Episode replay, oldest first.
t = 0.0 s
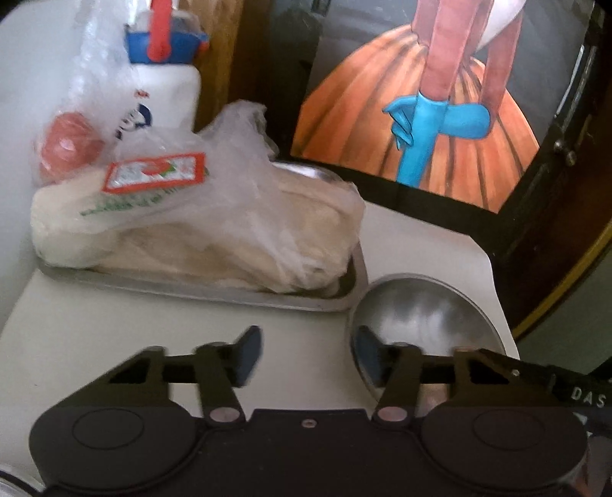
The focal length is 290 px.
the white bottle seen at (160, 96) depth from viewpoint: 19 cm
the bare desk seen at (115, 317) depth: 17 cm
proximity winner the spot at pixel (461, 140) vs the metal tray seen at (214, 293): the metal tray seen at (214, 293)
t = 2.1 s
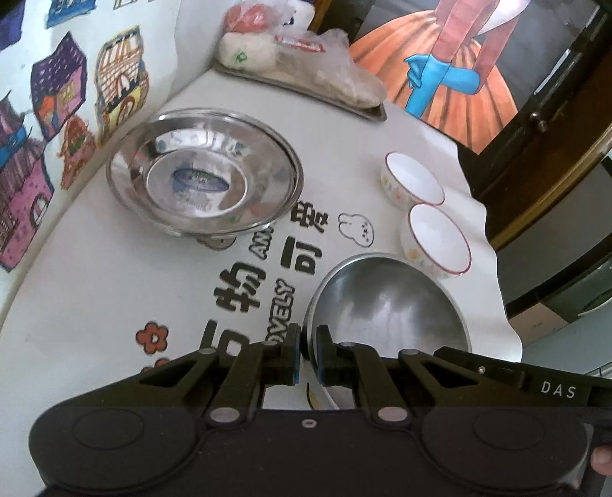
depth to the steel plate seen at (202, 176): 23 cm
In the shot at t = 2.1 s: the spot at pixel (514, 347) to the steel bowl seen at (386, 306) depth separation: 8 cm
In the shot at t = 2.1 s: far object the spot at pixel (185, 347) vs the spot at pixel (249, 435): the spot at pixel (185, 347)
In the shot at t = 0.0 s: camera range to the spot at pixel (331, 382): 18 cm
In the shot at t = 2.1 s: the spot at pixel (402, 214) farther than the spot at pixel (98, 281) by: 16 cm
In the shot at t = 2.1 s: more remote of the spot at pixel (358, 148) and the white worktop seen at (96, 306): the spot at pixel (358, 148)
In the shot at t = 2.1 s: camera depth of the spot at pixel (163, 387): 6 cm
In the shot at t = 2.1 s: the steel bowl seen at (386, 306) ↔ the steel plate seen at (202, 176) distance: 18 cm
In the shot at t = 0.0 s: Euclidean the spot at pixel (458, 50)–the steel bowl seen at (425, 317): 54 cm
